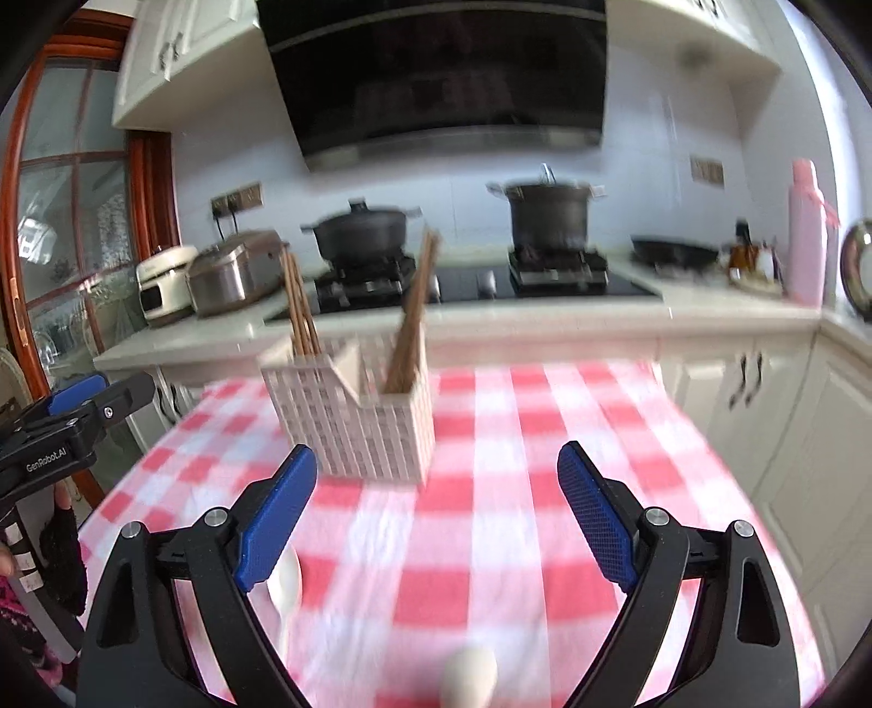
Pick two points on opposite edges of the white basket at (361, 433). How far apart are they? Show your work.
True span: about 14.7 cm
Edge pixels: (344, 338), (348, 478)
Span in pixels = sqrt((348 - 344)^2 + (478 - 338)^2) = 140 px
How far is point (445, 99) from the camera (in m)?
0.70
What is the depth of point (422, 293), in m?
0.32
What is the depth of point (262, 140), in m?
0.90
